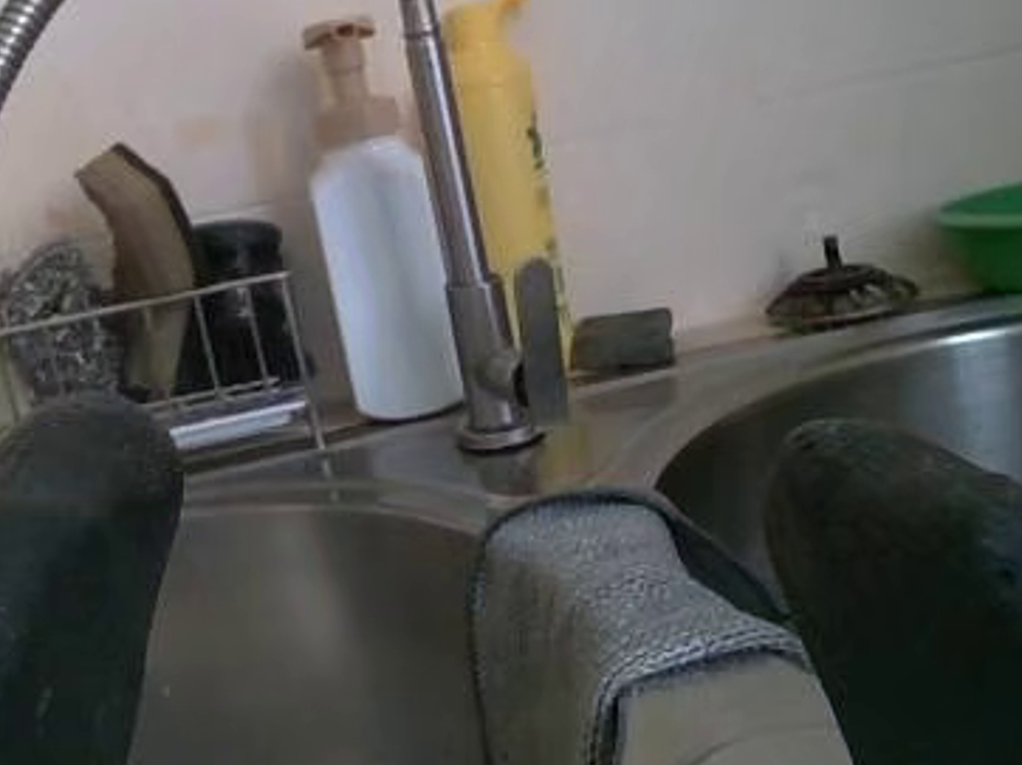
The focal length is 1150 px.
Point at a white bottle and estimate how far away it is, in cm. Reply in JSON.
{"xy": [374, 207], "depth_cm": 53.1}
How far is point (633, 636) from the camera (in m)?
0.31
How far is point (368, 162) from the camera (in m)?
0.53
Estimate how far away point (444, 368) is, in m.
0.54
